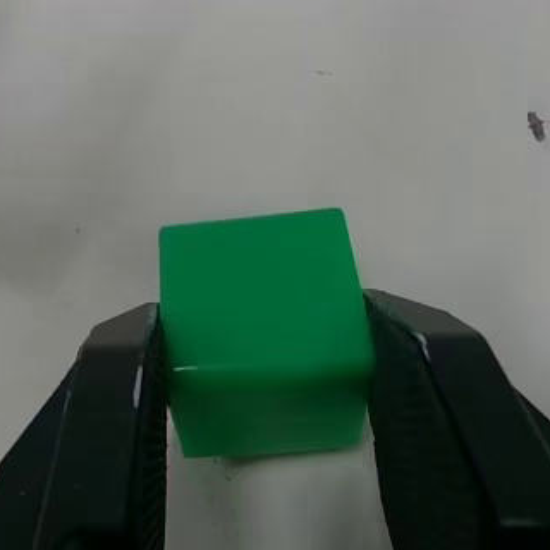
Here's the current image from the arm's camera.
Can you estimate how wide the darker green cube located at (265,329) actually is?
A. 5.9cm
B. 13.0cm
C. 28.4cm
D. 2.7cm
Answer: D. 2.7cm
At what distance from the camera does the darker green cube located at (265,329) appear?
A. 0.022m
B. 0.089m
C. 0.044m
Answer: B. 0.089m
